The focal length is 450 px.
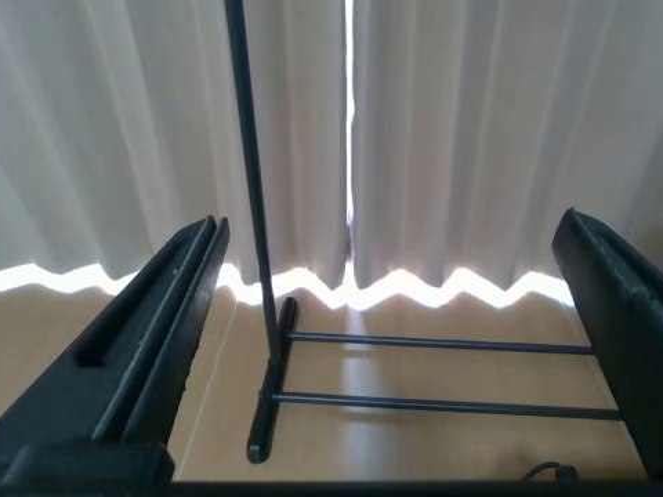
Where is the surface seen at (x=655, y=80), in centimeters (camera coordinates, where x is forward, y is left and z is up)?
(79.5, -59.8, 31.0)

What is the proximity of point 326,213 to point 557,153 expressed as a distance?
502 millimetres

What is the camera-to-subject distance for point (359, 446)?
0.819 meters

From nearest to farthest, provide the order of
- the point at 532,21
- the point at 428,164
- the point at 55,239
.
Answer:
1. the point at 532,21
2. the point at 428,164
3. the point at 55,239

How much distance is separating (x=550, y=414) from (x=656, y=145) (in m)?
0.576

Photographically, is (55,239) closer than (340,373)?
No

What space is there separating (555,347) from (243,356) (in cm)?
68.5

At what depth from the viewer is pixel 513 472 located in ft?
2.521

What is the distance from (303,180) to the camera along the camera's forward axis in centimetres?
100.5

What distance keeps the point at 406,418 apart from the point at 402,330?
0.226 m

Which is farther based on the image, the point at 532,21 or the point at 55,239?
the point at 55,239

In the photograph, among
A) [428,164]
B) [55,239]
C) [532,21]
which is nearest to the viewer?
[532,21]

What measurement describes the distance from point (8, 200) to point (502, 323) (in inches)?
46.42

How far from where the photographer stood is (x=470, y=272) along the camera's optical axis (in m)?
1.107

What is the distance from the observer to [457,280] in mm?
1117

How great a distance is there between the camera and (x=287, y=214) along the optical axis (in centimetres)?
106.8

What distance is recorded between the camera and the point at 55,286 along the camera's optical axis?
3.917 feet

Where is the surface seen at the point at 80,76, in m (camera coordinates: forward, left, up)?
(0.908, 0.488, 0.337)

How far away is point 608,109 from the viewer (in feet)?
2.740

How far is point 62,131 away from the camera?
0.962 m

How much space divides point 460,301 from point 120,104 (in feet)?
2.859

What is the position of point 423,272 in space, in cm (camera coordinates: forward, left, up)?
(110.2, -22.8, -5.9)

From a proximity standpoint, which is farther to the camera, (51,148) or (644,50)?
(51,148)
